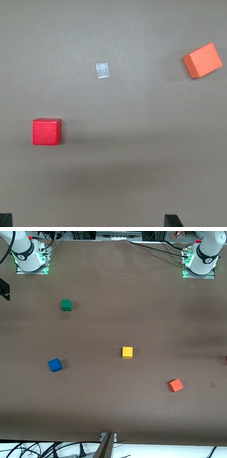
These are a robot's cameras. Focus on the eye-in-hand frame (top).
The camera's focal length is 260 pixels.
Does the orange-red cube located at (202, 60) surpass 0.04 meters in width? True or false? true
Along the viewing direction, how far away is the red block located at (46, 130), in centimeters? About 49.3 centimeters from the camera.
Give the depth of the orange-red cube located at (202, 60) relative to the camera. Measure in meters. Roughly 0.478 meters from the viewpoint.
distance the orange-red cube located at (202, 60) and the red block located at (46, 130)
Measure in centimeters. Around 32.1 centimeters.
